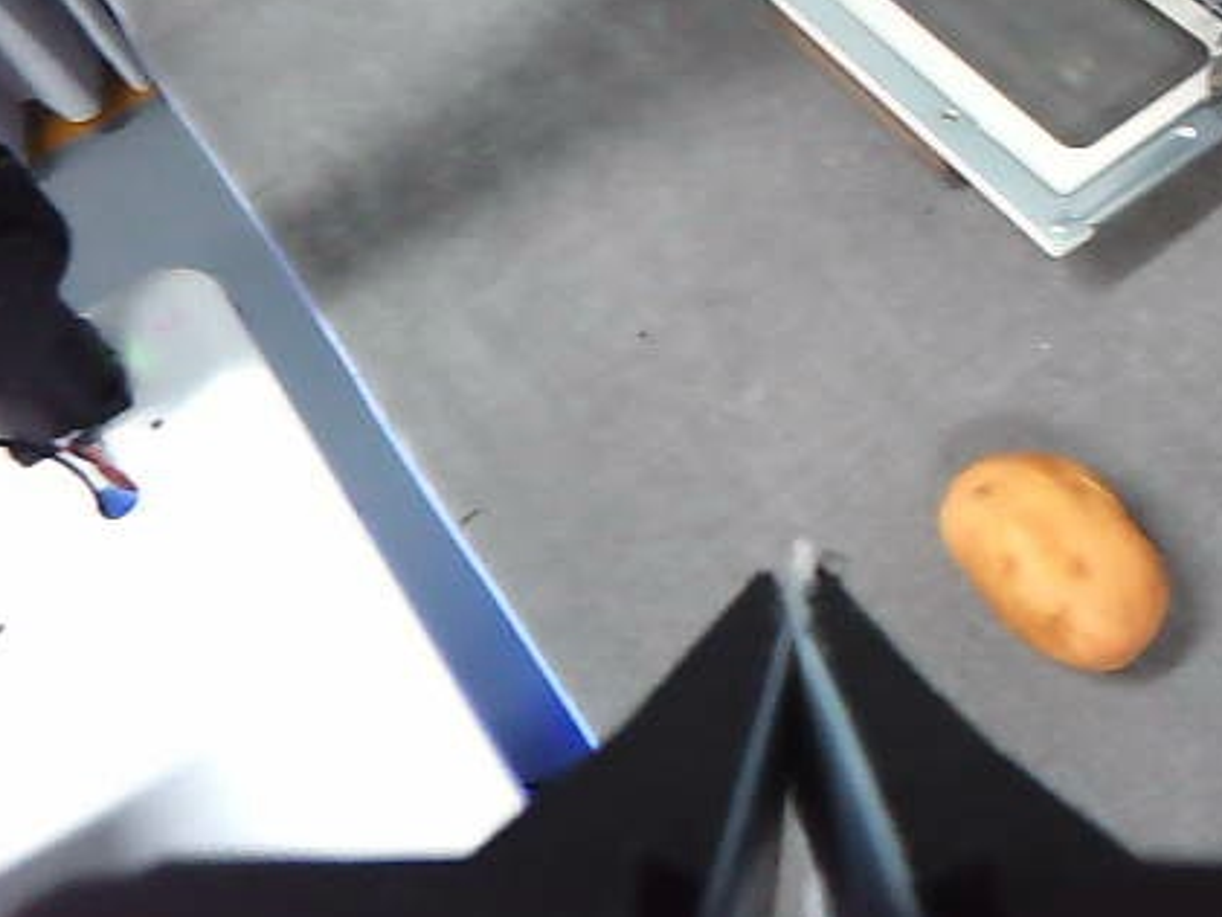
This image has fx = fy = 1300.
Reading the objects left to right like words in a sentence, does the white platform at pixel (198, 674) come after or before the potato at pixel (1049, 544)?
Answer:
before
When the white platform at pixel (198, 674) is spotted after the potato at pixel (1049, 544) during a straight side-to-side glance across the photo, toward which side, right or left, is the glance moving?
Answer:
left
